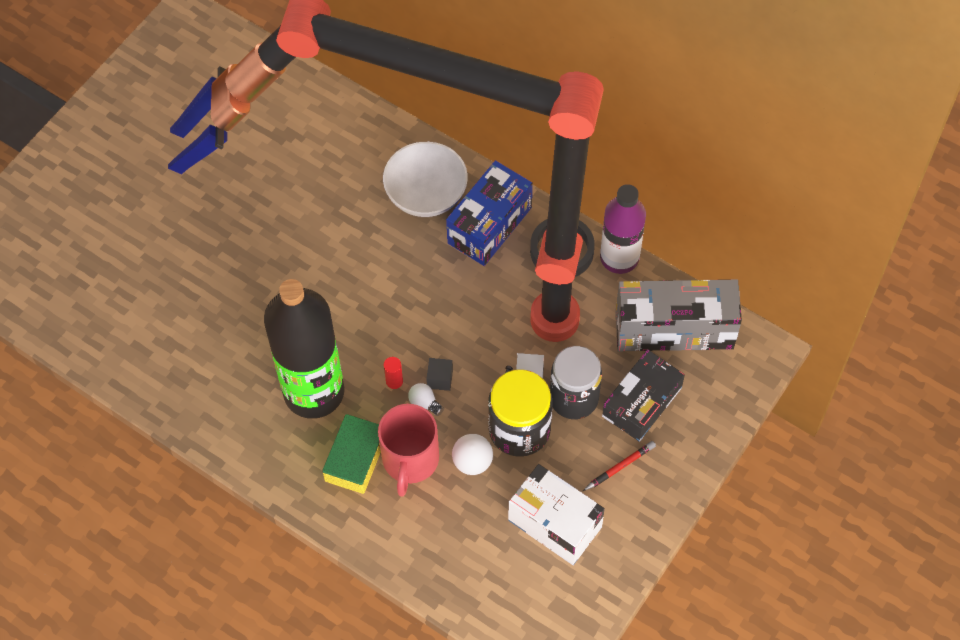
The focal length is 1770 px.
Q: So how far is the pen located at (621, 465) from the bulb located at (424, 398)?
A: about 0.29 m
Q: How far is the bulb located at (424, 398) from where the picture was taken?
A: about 2.49 m
Q: Quick one: depth of the mug located at (408, 444)?
A: about 2.49 m
Q: Need depth of the sponge located at (353, 454) from the camera.
A: about 2.44 m
Q: What's the depth to the pen located at (621, 465)?
A: about 2.46 m
Q: Determine whether pixel (416, 162) is located at a distance greater than 3.9 m from the camera. (Y/N)
A: N
Q: Pixel (114, 510) and pixel (506, 190): which is further from the camera?
A: pixel (114, 510)
Q: How far does pixel (306, 55) lie from the point of view of this shot?
A: about 2.20 m
